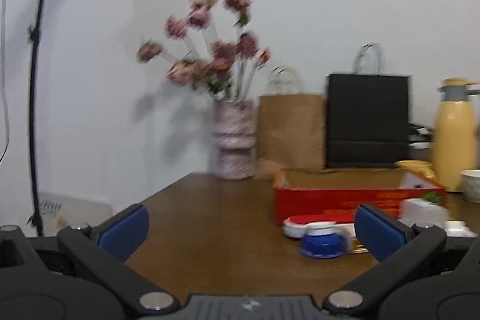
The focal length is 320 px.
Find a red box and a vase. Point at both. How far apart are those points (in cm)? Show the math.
Red box: pixel (301, 192), depth ≈ 54.7 cm
Vase: pixel (233, 118), depth ≈ 93.8 cm
Difference across the image ≈ 19.6 cm
Depth difference = 93.8 − 54.7 = 39.1 cm
Distance = √(difference across the image² + depth difference²) = √(19.6² + 39.1²) = 43.7 cm
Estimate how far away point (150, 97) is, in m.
1.103
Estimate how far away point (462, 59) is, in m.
0.945
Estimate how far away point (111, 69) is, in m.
1.122
